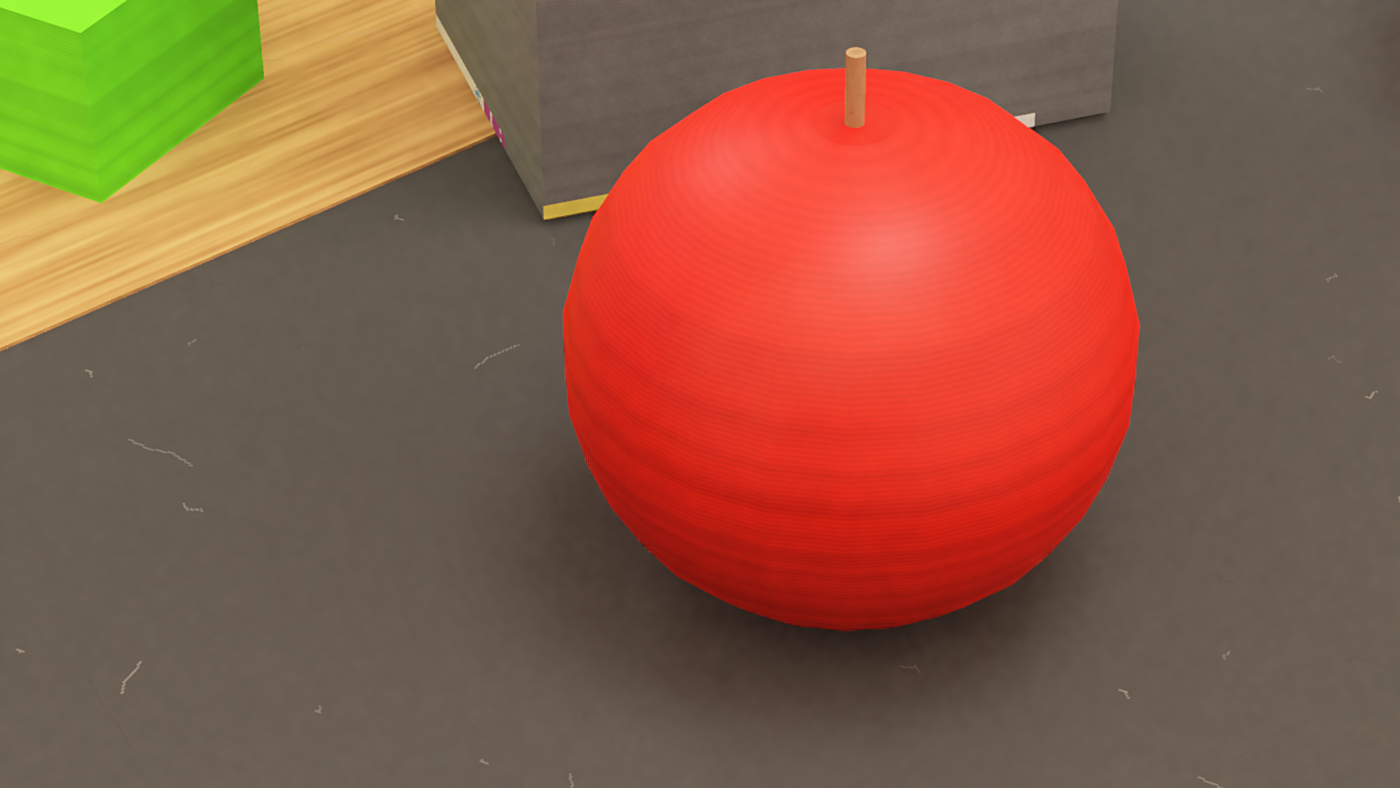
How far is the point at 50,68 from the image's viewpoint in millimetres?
563

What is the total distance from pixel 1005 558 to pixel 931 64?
132mm

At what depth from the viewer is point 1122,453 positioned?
521mm

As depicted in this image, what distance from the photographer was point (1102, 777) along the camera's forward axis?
46.6cm

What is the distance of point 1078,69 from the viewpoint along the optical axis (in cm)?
58.5

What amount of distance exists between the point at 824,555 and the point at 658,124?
0.13 m

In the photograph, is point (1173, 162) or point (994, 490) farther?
point (1173, 162)

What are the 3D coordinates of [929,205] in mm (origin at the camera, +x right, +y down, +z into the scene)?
(28, -23, 452)

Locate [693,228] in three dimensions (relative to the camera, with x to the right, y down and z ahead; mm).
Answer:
(-1, -20, 455)

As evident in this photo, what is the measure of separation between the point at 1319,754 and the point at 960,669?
0.05 m

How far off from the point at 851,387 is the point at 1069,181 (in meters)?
0.05

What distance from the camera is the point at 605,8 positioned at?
21.63 inches

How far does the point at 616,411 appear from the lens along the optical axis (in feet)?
1.51

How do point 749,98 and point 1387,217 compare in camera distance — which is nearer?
point 749,98

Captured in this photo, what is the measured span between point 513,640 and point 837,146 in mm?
82

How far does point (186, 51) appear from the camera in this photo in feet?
1.91

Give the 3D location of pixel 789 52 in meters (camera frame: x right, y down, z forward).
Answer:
(0.014, -0.052, 0.565)

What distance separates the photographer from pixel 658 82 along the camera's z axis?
56.0 cm

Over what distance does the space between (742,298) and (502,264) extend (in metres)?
0.12

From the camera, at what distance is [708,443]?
45.2 cm
